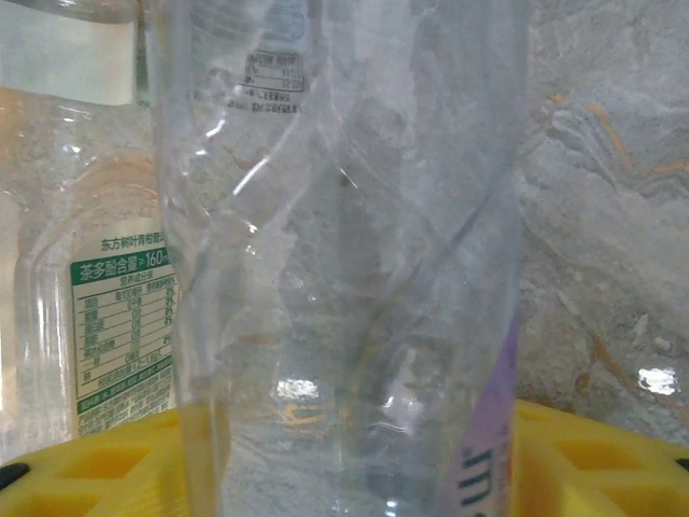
The point at (281, 432) further away than the point at (652, 312)? Answer: yes
Report the depth value at the point at (473, 18). Reply in plain English. Answer: The depth is 84 mm.
How far off is the point at (236, 305) from the point at (473, 18)? Reply in plain English. Answer: About 88 mm, straight-line.
Estimate the camera's range to the point at (439, 171). Reply in plain English. Answer: It's 91 mm away.
Distance of the point at (652, 312) relative to the point at (319, 185)? Reply in plain English. Answer: Looks like 75 mm.
Is the point at (530, 461) out past 120 mm from the camera? Answer: no
What's the depth of the point at (319, 185) in this frame? Reply in plain English. Answer: I'd say 101 mm.
